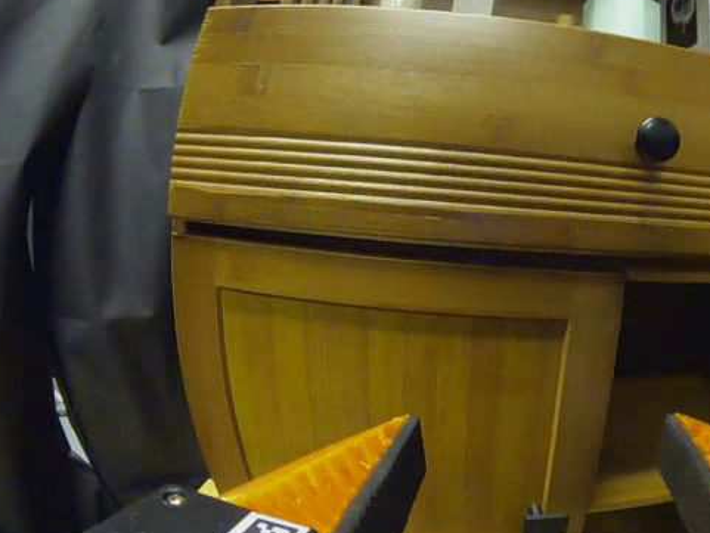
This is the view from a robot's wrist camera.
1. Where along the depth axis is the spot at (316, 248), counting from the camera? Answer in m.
0.257 meters
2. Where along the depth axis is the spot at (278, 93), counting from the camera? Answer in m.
0.242 meters
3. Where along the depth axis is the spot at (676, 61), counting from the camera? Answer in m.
0.197 meters
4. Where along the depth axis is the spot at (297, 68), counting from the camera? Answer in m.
0.238 meters
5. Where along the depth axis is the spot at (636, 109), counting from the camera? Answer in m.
0.207 meters
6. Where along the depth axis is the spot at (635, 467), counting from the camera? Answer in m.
0.325 meters
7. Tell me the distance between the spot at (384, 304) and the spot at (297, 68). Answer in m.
0.152 meters
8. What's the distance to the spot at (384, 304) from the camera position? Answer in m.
0.258 meters
